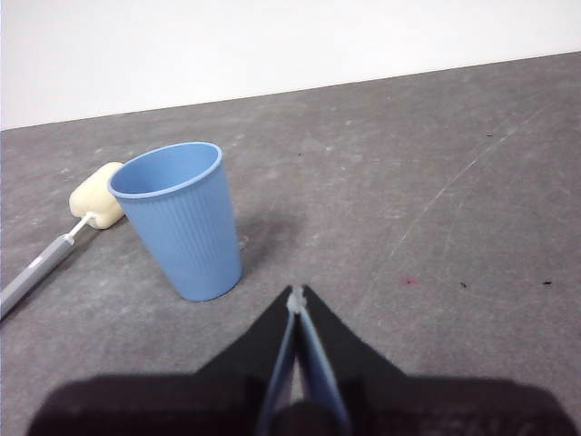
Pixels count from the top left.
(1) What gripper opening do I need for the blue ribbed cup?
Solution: Maybe 6.9 cm.
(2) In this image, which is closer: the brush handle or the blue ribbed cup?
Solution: the blue ribbed cup
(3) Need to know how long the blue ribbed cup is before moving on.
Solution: It comes to about 11.9 cm.
